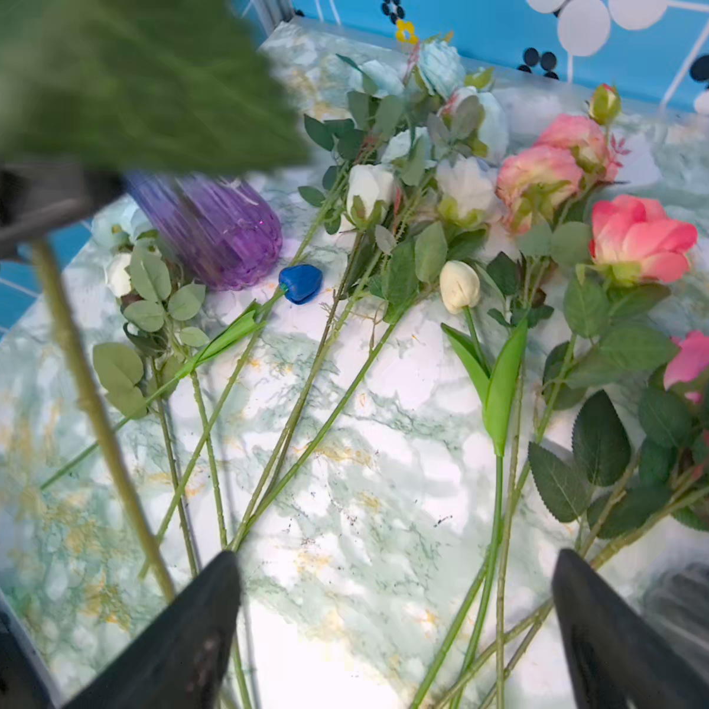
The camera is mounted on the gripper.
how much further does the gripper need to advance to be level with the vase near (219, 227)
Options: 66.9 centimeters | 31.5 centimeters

31.5 centimeters

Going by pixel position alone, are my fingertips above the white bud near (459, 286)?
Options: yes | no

no

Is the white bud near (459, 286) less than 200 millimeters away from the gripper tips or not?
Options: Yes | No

No

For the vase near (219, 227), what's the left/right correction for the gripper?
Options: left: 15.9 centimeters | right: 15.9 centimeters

left: 15.9 centimeters

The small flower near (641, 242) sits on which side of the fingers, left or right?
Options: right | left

right

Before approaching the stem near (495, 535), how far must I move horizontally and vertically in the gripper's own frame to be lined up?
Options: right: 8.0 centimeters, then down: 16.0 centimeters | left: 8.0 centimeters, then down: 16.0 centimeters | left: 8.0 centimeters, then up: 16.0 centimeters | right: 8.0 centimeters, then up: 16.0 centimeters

right: 8.0 centimeters, then down: 16.0 centimeters

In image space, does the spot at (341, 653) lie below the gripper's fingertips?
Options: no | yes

yes

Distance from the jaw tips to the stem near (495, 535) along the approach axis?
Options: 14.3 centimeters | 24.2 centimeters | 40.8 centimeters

14.3 centimeters

